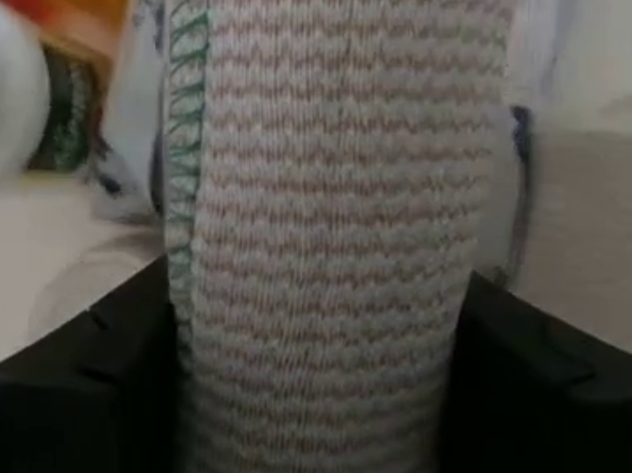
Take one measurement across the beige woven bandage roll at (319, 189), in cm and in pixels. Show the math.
Real size: about 3.9 cm
Edge pixels: (165, 186), (482, 194)
Apparent size = sqrt((482 - 165)^2 + (194 - 186)^2) = 317 px
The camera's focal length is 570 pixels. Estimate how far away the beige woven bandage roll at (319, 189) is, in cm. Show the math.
Distance = focal length * real size / apparent size = 570 * 3.9 / 317 = 7.0 cm
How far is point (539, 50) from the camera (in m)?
0.15
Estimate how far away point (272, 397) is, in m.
0.07
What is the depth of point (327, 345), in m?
0.07
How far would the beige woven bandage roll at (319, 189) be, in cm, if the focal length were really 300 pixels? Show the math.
Distance = focal length * real size / apparent size = 300 * 3.9 / 317 = 3.7 cm
